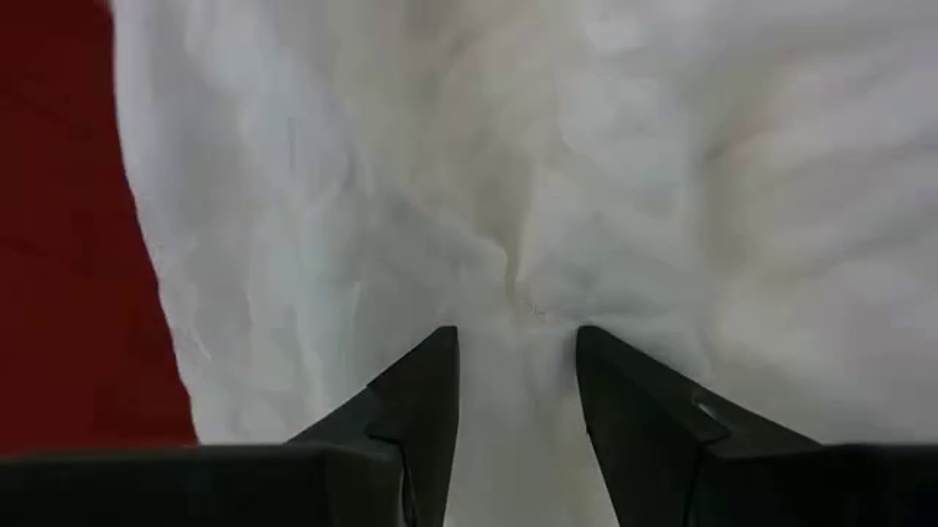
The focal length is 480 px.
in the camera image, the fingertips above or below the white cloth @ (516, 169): Below.
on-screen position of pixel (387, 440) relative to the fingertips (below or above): Below.
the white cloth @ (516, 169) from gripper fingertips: 4.2 cm.
